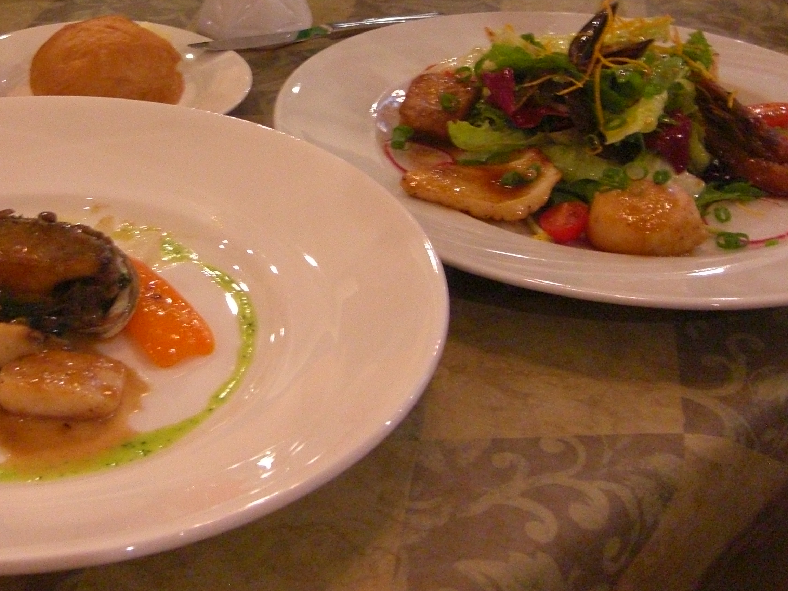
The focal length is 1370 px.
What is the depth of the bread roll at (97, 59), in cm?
68.4
